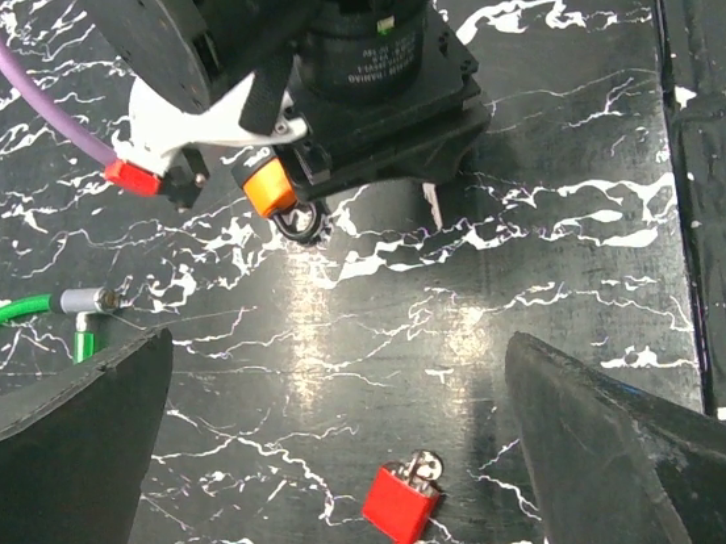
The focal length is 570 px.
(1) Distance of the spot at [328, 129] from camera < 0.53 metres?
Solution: Yes
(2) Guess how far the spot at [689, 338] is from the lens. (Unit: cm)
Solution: Approx. 29.0 centimetres
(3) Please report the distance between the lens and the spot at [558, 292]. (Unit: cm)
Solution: Approx. 31.7 centimetres
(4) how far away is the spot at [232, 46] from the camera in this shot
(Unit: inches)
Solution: Approx. 5.9 inches
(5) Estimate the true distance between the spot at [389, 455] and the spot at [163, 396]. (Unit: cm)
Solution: Approx. 21.2 centimetres
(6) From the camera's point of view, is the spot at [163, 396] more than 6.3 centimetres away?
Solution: Yes
